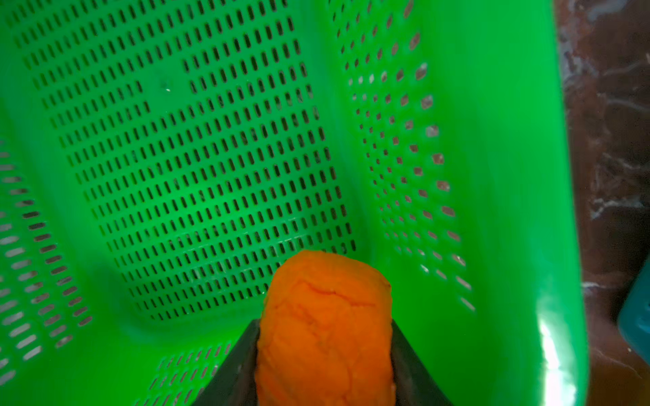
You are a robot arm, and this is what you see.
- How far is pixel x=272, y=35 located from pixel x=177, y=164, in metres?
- About 0.111 m.
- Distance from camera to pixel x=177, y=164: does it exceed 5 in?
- yes
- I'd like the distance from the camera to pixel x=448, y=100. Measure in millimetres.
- Depth: 65 mm.
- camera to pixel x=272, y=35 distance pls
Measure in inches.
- The camera is 5.9 in from pixel x=272, y=35.
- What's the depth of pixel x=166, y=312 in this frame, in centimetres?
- I'd estimate 19.9 cm.
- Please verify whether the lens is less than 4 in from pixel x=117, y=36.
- no
